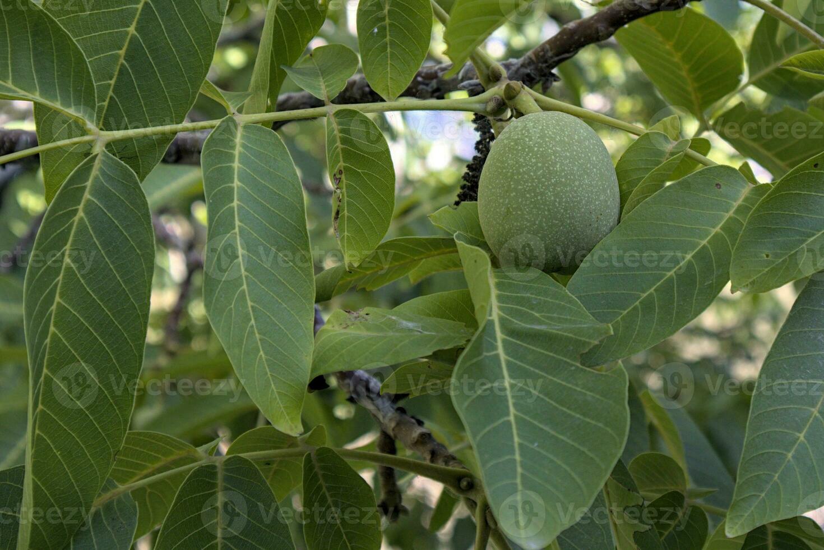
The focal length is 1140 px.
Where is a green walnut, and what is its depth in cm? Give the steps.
Pixel: (547, 193)
Opposite edges: (536, 265), (560, 114)
Span in pixels = sqrt((560 - 536)**2 + (265 - 114)**2) = 153 px
Real span ~ 5.0 cm
Distance from the camera = focal length * real span / span in pixels = 1140 * 5.0 / 153 = 37.3 cm
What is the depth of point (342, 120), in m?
0.384
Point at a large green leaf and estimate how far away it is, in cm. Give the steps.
Pixel: (259, 267)
Opposite edges: (234, 119), (281, 430)
Span in pixels = sqrt((281 - 234)**2 + (430 - 119)**2) = 315 px
Real span ~ 9.4 cm
Distance from the camera = focal length * real span / span in pixels = 1140 * 9.4 / 315 = 34.0 cm
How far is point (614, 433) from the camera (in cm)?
29.9
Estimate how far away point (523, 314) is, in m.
0.330
